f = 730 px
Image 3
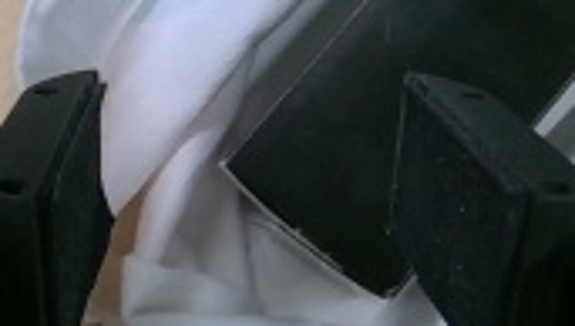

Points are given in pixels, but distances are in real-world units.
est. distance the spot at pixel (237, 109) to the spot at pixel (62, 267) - 4.8 in
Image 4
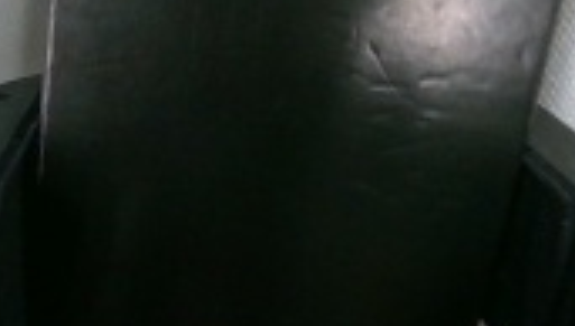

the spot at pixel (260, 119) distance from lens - 2.9 in
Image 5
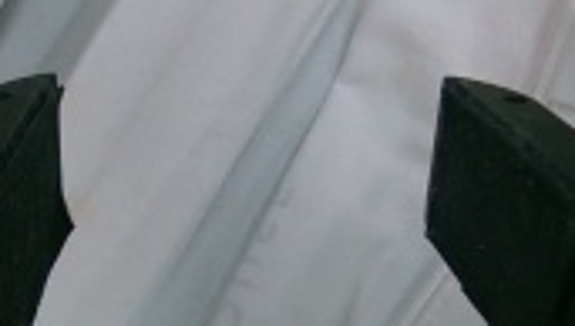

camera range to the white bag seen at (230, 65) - 8.5 in
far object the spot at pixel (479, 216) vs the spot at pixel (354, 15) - the spot at pixel (354, 15)
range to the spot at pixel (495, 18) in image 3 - 6.8 in
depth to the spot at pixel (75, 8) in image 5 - 8.9 in
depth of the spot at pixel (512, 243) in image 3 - 3.3 in
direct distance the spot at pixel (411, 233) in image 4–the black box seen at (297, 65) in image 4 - 0.9 in
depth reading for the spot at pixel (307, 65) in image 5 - 8.2 in
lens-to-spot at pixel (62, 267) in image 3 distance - 3.3 in
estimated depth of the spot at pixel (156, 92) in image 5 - 8.5 in
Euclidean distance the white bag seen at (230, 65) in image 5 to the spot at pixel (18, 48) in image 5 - 2.7 in
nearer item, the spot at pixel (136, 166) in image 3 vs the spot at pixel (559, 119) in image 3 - the spot at pixel (136, 166) in image 3
